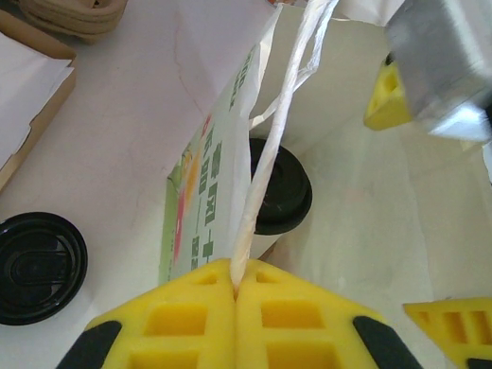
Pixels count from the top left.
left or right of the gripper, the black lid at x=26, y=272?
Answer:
left
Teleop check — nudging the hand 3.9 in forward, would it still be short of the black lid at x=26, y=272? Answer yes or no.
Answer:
Yes
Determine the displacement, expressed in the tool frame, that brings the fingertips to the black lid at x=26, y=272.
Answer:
7.0 in to the left, 6.5 in down, 6.5 in forward
